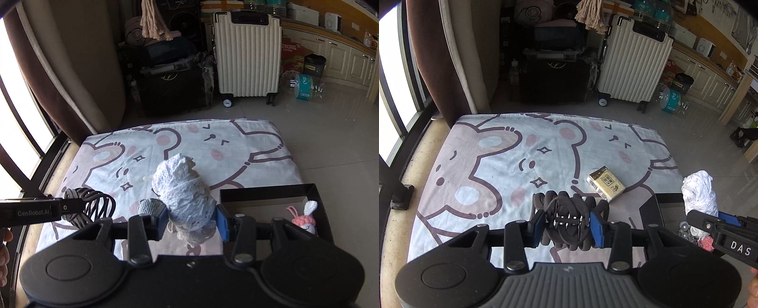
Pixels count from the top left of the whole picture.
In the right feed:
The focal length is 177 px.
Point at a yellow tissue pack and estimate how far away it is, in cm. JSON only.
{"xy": [606, 183], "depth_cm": 38.4}
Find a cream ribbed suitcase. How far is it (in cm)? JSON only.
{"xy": [633, 71], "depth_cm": 79.5}
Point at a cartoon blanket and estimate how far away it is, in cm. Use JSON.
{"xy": [492, 166], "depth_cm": 40.3}
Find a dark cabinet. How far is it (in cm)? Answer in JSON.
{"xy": [554, 78], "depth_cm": 76.1}
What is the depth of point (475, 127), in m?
0.470
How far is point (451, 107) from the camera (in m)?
0.441
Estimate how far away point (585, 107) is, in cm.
92.2
